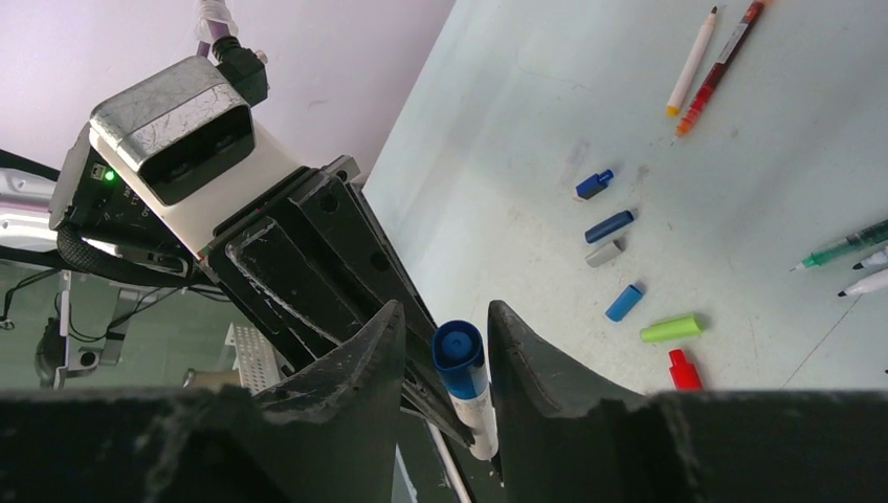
<question>Say the gripper slides left. Does it end up farther from the green cap at pixel column 680, row 327? Answer yes or no.</question>
<answer>yes</answer>
<question>Which lateral side of the red cap at pixel column 686, row 377, as seen in the photo, are the fingertips on?</question>
<answer>left</answer>
<question>If the camera-carrying gripper advances 4 cm, do the fingertips stop short of the point even with the green cap at pixel column 680, row 327? Answer yes or no.</question>
<answer>yes</answer>
